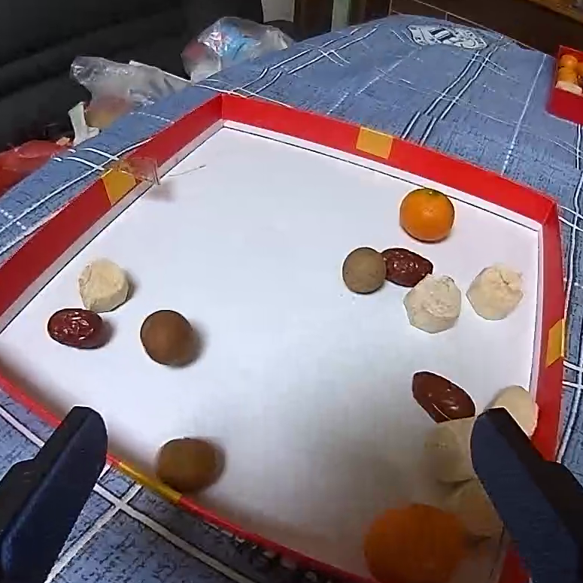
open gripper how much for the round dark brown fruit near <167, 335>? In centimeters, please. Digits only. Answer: 2.3
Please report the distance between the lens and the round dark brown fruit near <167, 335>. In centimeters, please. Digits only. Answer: 19.2
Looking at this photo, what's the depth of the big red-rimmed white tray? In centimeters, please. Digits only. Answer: 28.5
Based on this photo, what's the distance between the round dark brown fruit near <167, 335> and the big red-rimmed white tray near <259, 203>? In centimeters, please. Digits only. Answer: 12.3
